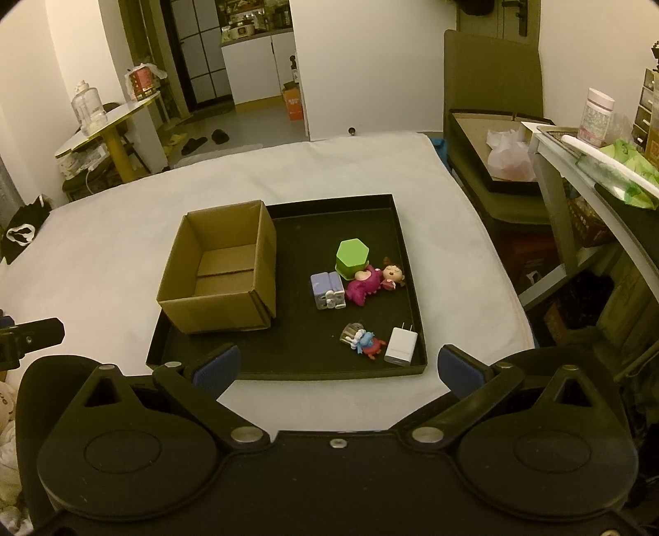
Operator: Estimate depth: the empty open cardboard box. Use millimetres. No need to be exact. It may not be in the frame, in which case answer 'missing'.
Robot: About 521 mm
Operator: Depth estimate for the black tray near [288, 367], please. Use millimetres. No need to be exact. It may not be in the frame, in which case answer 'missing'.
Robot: About 404 mm
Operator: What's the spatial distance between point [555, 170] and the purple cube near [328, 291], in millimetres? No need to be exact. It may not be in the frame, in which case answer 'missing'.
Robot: About 427 mm
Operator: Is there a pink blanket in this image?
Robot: No
